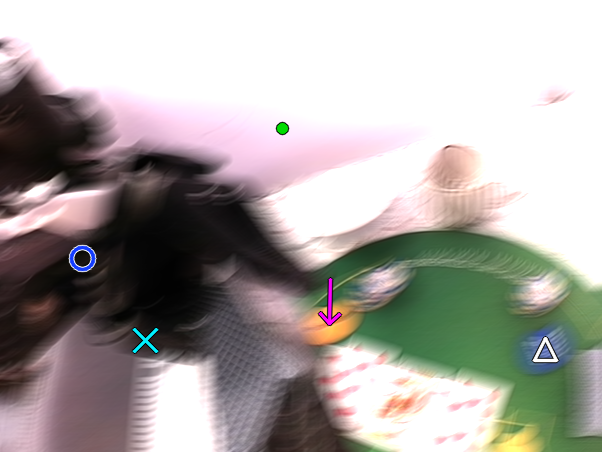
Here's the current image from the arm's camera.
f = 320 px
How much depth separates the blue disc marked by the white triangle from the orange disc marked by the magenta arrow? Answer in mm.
118 millimeters
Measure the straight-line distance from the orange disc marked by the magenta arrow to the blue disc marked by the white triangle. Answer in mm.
244 millimeters
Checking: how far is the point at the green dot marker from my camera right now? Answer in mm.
541 millimeters
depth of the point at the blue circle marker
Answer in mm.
94 millimeters
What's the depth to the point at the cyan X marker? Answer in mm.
133 millimeters
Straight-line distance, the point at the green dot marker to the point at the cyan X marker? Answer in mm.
466 millimeters
